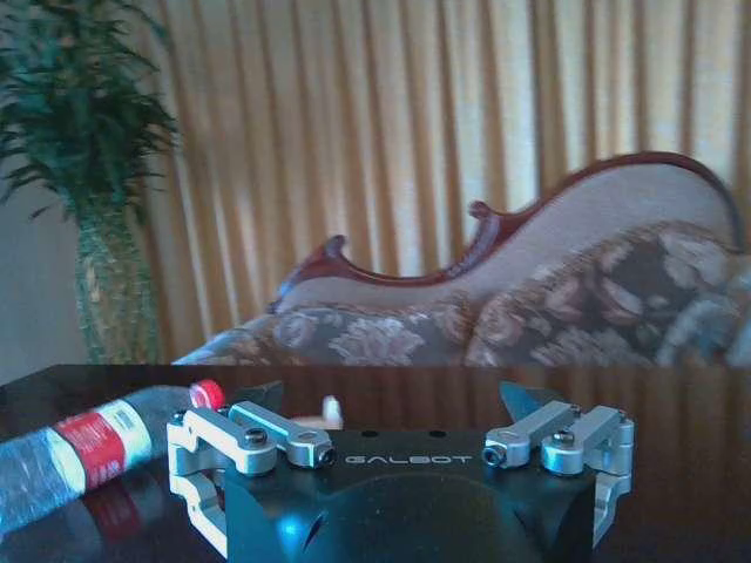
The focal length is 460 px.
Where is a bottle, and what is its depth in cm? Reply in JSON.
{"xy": [51, 466], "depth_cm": 35.1}
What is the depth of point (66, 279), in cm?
266.9
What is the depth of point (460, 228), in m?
2.211
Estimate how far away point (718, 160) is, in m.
1.900
